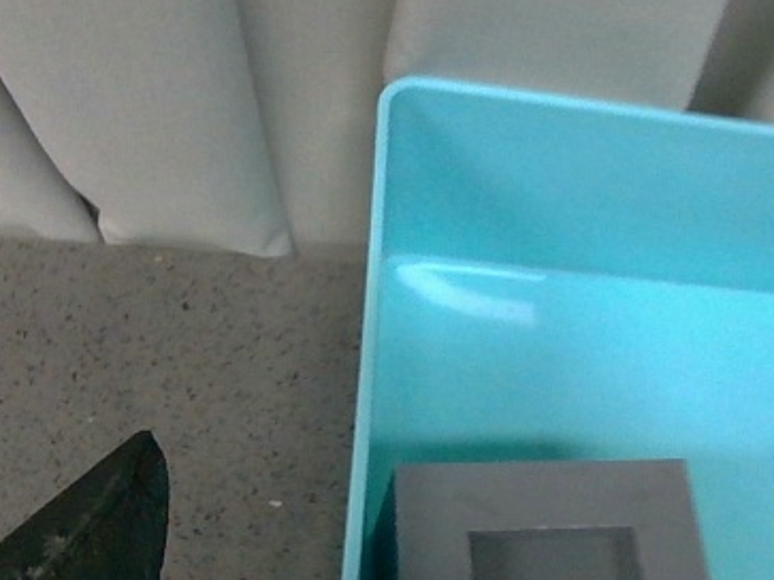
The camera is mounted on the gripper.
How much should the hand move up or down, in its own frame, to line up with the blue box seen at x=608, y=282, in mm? down 120
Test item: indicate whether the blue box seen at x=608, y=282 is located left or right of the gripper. right
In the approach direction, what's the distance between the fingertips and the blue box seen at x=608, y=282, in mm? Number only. 261
